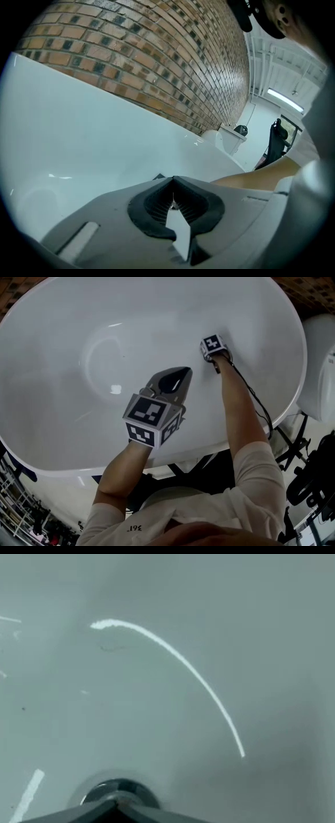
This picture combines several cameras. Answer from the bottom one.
Q1. Pick the farther one: the spot at [109, 560] or the tub floor at [35, 655].
A1. The spot at [109, 560].

Q2. Could you check if the spot at [87, 663] is closer to the camera than 7 centimetres? (yes/no)
A2. No.

Q3. Could you estimate how far the spot at [233, 608] is from the camera? No need to be exact. Write numbers in words.
A3. Eighteen centimetres.

Q4. Has the spot at [122, 654] got more than 7 centimetres of space between it and the camera? (yes/no)
A4. Yes.

Q5. Looking at this photo, what's the depth of the spot at [9, 590]? No need to be exact. Write numbers in words.
A5. Sixteen centimetres.

Q6. i need the depth for the spot at [141, 600]
No need to be exact. Write numbers in words.
A6. Seventeen centimetres.

